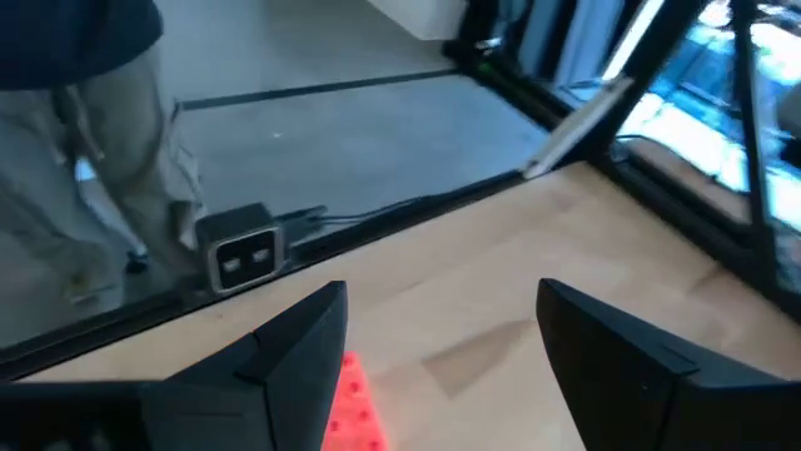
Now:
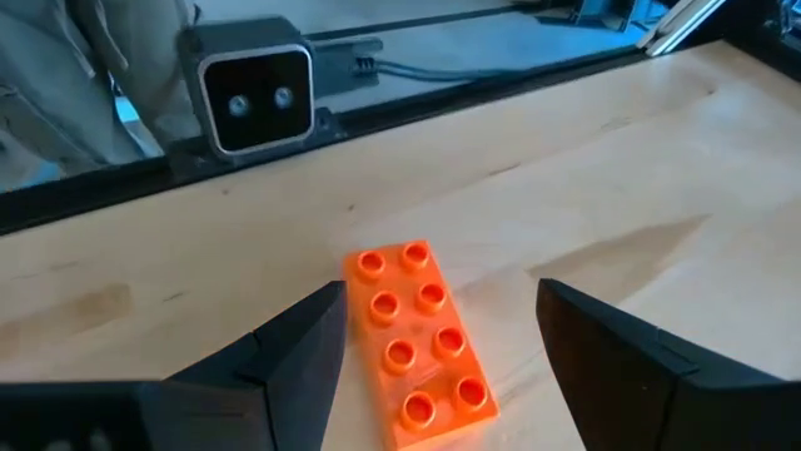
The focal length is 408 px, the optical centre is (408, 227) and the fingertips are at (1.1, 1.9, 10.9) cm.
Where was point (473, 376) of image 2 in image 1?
[375, 439]
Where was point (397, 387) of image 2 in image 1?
[332, 447]
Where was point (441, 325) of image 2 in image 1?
[358, 408]
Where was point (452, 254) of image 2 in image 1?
[374, 351]
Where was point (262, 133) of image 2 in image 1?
[246, 276]
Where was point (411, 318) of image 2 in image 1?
[341, 405]
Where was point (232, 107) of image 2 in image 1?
[228, 265]
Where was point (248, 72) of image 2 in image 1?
[240, 244]
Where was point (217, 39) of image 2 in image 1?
[223, 230]
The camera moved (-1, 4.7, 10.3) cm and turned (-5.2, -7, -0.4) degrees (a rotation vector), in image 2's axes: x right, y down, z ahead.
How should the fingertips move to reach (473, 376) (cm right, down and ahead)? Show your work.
In image 1: (375, 439)
Lens distortion: small
With the camera's turn undone = (375, 439) rotated by (5.2, 7, 0.4) degrees = (424, 393)
Disparity in x = 424 - 473 = -49 px
Pixels from centre = 424 - 408 = 16 px
Depth = (focal length * move right - pixels from centre * move ahead) / disparity = (408 * (-1) - 16 * 10.3) / (-49) = (-408 - 164.8) / (-49) = -572.8 / (-49) = 11.7 cm
Right of the camera = (x - centre x) * depth / focal length = (473 - 408) * 11.7 / 408 = 1.9 cm
Down from the camera = (y - centre y) * depth / focal length = (376 - 227) * 11.7 / 408 = 4.3 cm
Offset = (right, down, depth) - fingertips = (1.9, 4.3, 11.7) - (1.1, 1.9, 10.9) = (0.8, 2.4, 0.8) cm
Would closing now pinch that exact spot? no
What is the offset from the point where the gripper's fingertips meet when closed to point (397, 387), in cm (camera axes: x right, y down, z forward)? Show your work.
In image 1: (332, 447)
Lens distortion: small
With the camera's turn undone = (332, 447) rotated by (5.2, 7, 0.4) degrees = (384, 398)
Disparity in x = 384 - 397 = -13 px
Pixels from centre = 384 - 408 = -24 px
Depth = (focal length * move right - pixels from centre * move ahead) / disparity = (408 * (-1) - (-24) * 10.3) / (-13) = (-408 - (-247.2)) / (-13) = -160.8 / (-13) = 12.4 cm
Right of the camera = (x - centre x) * depth / focal length = (397 - 408) * 12.4 / 408 = -0.3 cm
Down from the camera = (y - centre y) * depth / focal length = (387 - 227) * 12.4 / 408 = 4.9 cm
Offset = (right, down, depth) - fingertips = (-0.3, 4.9, 12.4) - (1.1, 1.9, 10.9) = (-1.4, 3.0, 1.5) cm
Would closing now pinch that exact spot? no
